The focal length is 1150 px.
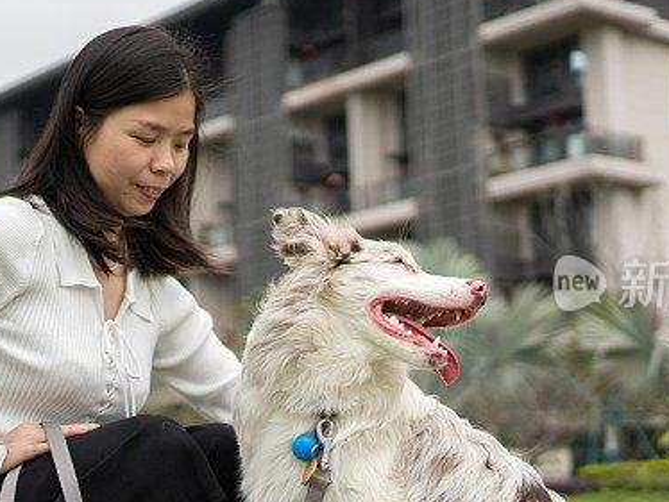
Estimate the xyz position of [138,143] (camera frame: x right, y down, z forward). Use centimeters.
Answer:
(-62, -34, 361)

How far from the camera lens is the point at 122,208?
12.3ft

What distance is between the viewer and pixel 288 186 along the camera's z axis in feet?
128

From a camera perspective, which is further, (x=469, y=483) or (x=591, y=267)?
(x=591, y=267)

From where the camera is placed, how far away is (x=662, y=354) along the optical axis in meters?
24.3

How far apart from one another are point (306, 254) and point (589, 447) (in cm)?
2544

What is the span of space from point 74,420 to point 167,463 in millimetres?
524

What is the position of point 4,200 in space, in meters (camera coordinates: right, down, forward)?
(-1.04, -0.16, 3.55)

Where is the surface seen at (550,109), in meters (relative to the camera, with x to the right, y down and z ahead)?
(6.13, -4.03, 33.61)

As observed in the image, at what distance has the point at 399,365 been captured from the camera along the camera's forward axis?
3.41 m

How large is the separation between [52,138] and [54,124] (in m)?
0.05

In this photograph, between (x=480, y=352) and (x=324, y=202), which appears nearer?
(x=480, y=352)

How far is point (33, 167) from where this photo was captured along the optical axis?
3.71m

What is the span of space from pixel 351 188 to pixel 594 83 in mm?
8384

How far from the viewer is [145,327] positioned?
395 centimetres

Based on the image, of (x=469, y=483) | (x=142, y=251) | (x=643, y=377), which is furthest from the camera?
(x=643, y=377)

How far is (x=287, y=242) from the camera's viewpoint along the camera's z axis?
3522mm

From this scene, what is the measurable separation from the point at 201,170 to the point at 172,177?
1.27 feet

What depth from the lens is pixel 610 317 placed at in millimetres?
24873

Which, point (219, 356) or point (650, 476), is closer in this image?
point (219, 356)

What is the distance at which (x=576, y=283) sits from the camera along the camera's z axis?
27.2m

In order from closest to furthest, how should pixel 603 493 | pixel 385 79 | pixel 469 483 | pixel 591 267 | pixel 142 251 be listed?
pixel 469 483 → pixel 142 251 → pixel 603 493 → pixel 591 267 → pixel 385 79

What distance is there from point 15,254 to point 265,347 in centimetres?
82
